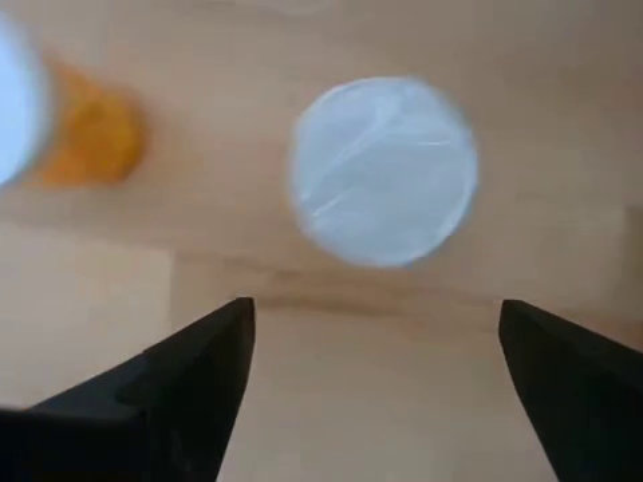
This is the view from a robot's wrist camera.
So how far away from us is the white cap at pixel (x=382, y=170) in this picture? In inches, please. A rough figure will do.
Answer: 4 in
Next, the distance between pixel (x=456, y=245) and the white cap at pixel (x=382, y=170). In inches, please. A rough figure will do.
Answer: 3 in
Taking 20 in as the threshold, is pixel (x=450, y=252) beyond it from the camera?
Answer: nope
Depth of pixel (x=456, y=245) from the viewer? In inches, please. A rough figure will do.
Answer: 7 in
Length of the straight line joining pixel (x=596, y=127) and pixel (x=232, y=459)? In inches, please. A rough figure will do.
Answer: 8 in
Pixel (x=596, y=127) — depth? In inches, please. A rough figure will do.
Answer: 6 in
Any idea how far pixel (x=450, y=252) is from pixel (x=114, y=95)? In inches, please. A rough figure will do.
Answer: 5 in
